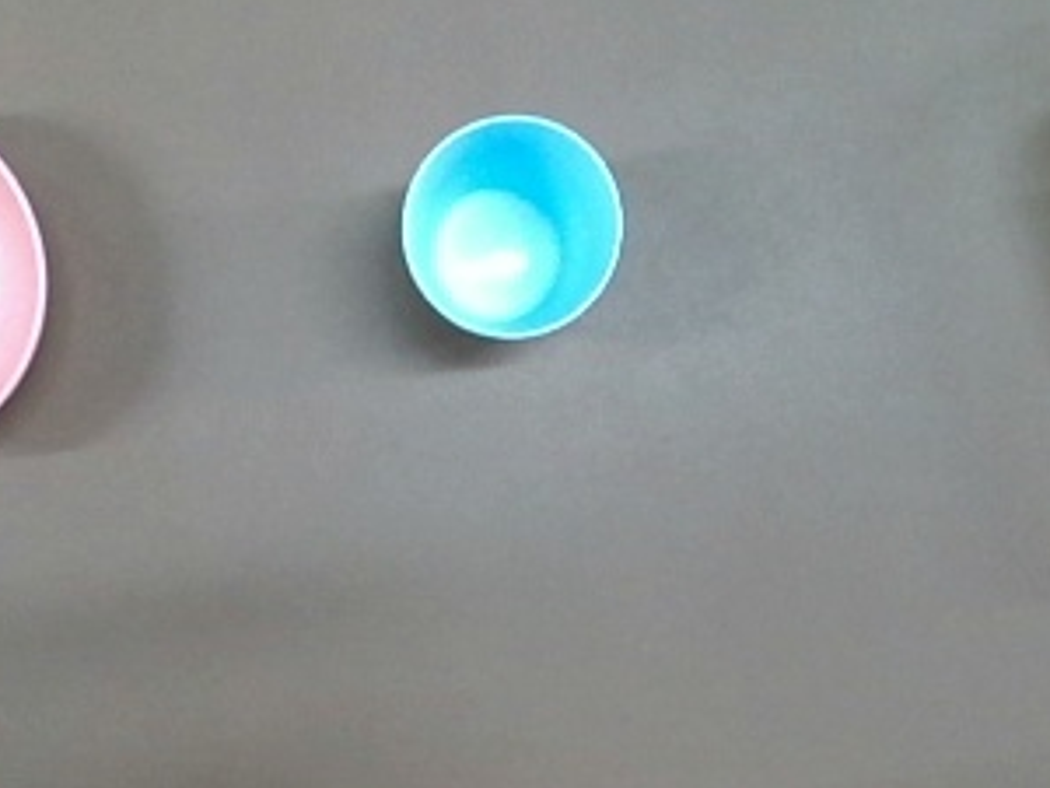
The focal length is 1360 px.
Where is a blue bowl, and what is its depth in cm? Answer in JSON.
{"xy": [509, 208], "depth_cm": 53.9}
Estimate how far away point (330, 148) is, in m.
0.544
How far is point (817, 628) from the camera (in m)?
0.569
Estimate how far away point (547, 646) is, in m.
0.569
